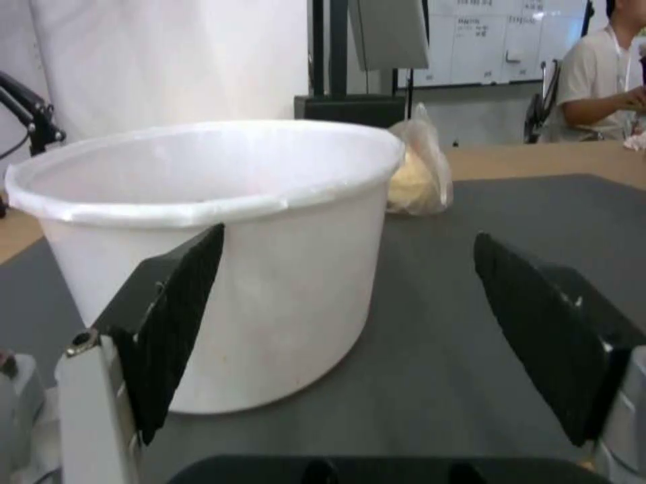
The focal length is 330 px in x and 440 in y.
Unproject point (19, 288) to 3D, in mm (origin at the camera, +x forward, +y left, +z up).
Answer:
(255, 240, -26)

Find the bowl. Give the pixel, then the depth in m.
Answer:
[289,289], 0.141 m

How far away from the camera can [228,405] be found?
159 millimetres

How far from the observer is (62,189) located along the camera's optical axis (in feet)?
0.602

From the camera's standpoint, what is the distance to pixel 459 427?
0.159 metres

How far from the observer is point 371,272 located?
0.194 metres

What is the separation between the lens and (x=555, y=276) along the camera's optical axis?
86 millimetres

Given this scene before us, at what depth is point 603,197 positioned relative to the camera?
418mm

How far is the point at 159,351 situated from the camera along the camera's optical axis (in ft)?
0.268

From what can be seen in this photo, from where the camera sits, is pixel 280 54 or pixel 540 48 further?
pixel 540 48

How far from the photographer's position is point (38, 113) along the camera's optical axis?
0.495 m

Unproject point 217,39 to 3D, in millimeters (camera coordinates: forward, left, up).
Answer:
(677, 219, 320)

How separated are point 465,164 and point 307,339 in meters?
0.539

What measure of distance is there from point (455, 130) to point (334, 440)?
10.516 ft

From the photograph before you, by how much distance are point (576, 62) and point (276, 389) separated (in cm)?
229.3

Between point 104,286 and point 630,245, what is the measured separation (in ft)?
1.378

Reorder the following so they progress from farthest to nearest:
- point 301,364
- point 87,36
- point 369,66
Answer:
point 369,66 → point 87,36 → point 301,364

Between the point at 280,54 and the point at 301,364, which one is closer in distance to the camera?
the point at 301,364
